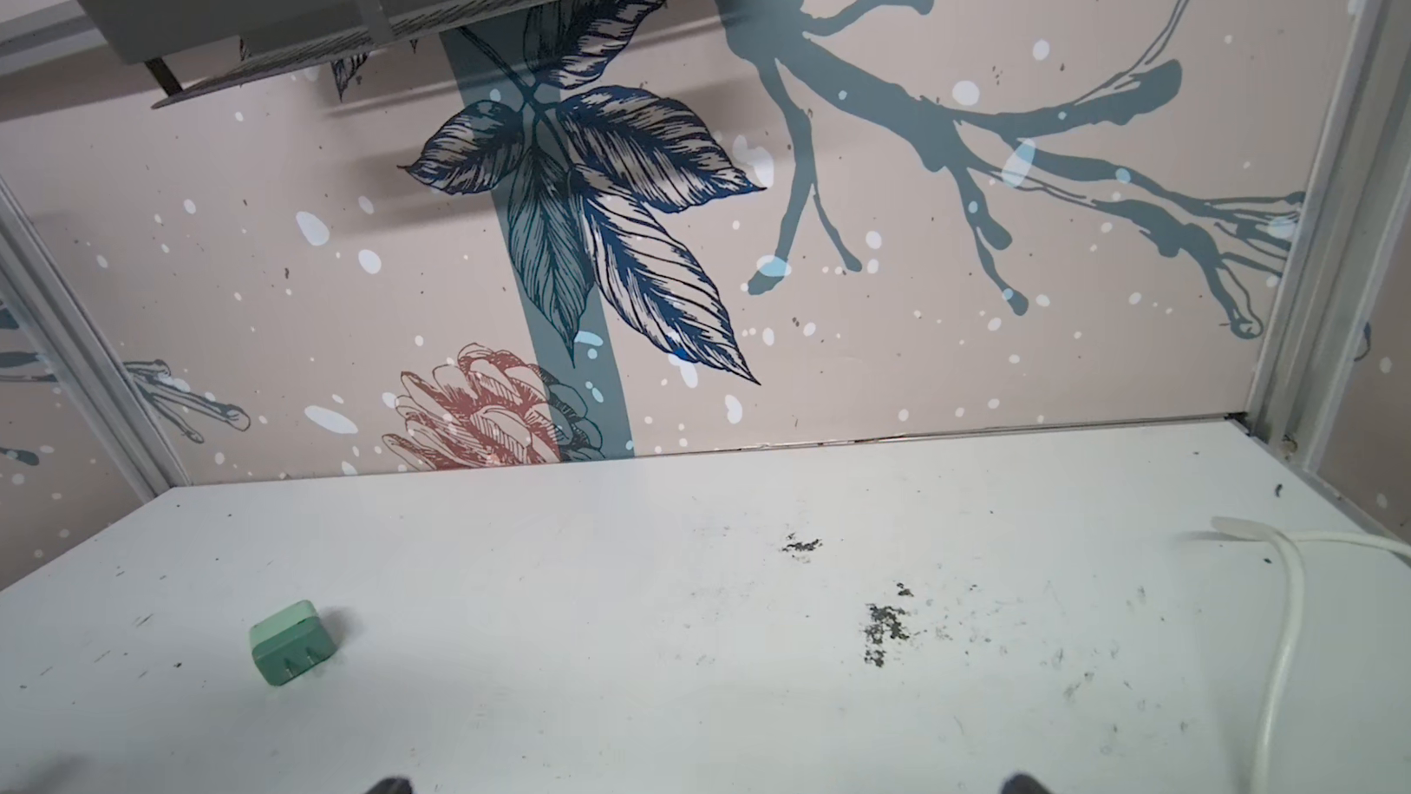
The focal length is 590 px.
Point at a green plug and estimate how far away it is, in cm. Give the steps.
Pixel: (290, 639)
Edges: (273, 615), (305, 671)
Apparent size = sqrt((305 - 273)^2 + (671 - 615)^2) = 64 px
Physical size ≈ 4.4 cm
Distance = focal length * physical size / apparent size = 590 * 4.4 / 64 = 40.6 cm
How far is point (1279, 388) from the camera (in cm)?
46.4
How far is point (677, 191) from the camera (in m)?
0.51
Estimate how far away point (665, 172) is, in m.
0.51
